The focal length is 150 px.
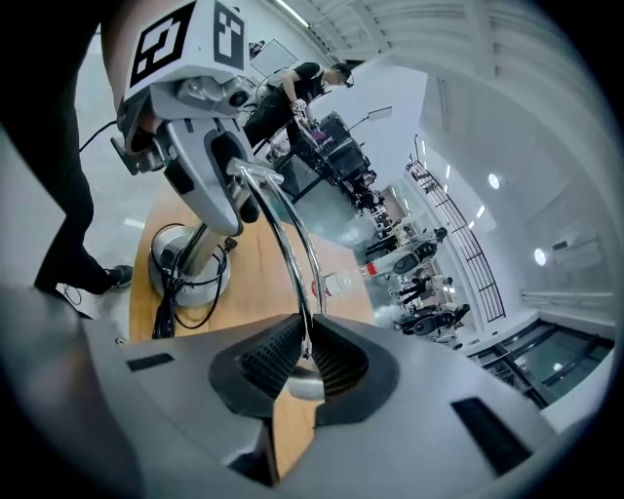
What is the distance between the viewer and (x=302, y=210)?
6.506ft

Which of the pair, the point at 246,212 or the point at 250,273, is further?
the point at 250,273

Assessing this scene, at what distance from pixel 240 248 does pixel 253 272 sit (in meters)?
0.069

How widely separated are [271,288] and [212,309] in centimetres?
16.1

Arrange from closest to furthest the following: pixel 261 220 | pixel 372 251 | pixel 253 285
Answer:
pixel 253 285 < pixel 261 220 < pixel 372 251

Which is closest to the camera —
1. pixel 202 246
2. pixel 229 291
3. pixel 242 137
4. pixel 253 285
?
pixel 242 137

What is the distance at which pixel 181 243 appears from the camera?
21.6cm

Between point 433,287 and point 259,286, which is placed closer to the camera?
point 259,286

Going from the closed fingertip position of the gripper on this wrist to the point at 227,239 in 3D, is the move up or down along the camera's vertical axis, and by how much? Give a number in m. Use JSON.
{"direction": "up", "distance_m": 0.068}

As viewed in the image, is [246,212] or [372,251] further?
[372,251]

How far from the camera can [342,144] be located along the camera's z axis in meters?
2.569

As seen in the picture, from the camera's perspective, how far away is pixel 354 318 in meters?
0.610

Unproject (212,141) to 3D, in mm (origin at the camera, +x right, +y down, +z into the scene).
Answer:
(-84, -89, 96)

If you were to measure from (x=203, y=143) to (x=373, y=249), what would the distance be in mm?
3252

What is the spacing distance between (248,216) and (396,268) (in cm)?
255.2

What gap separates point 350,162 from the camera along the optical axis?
2.926 metres

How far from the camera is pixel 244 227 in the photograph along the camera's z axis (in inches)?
15.09

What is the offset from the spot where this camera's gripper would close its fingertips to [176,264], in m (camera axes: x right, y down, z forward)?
(-0.205, -0.024, 0.080)

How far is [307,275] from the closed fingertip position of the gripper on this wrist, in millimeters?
399

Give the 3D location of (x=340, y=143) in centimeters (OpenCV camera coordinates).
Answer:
(56.5, -192.4, 241.5)

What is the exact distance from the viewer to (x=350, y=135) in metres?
2.328

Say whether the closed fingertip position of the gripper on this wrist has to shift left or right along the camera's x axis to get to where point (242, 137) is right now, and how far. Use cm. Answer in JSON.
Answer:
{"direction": "left", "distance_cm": 6.7}

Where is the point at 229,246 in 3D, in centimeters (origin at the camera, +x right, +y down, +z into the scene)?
(-17.9, 0.0, 30.2)

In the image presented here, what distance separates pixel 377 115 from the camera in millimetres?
1718

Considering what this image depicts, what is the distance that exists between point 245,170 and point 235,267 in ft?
0.904

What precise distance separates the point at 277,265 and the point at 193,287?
23.5 centimetres

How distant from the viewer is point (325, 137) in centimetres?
155.8
